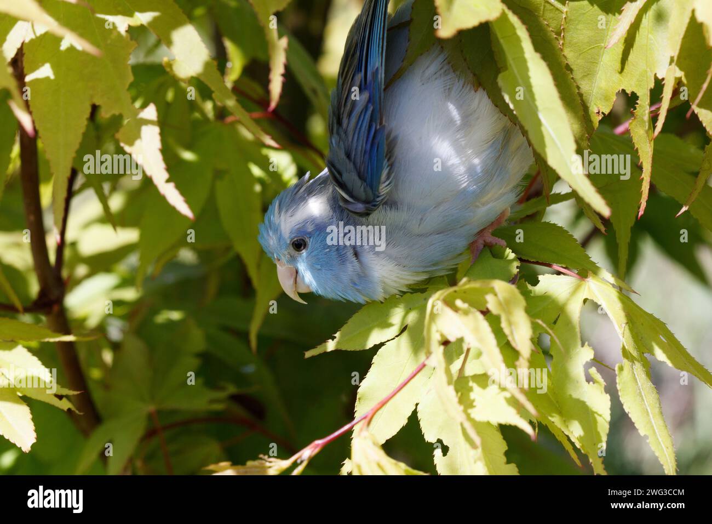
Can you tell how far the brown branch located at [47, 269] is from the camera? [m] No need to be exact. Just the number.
0.27
